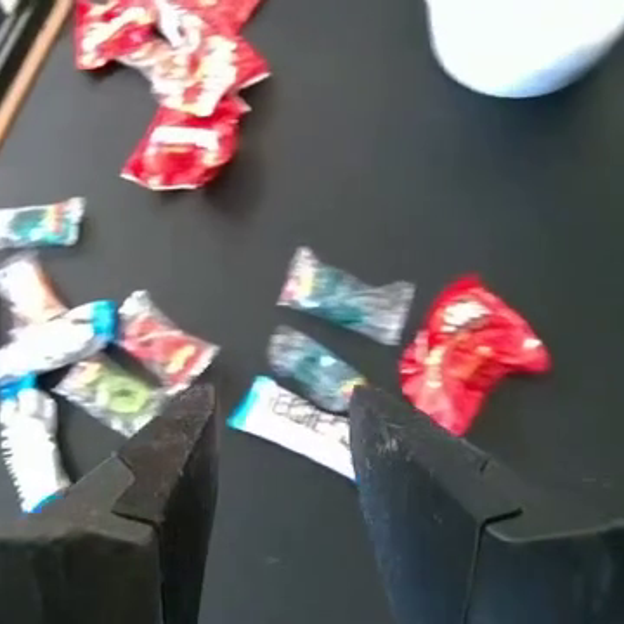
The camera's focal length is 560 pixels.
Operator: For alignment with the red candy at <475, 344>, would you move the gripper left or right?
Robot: right
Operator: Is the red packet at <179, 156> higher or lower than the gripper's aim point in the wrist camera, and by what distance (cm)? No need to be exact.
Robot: 3 up
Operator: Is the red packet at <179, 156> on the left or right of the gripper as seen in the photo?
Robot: left
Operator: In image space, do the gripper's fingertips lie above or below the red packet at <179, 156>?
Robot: below
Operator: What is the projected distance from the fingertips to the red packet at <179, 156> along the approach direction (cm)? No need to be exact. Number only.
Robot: 30
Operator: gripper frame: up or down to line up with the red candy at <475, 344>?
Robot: down
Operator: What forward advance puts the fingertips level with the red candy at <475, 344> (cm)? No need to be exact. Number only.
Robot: 18
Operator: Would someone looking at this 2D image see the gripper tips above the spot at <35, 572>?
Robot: yes
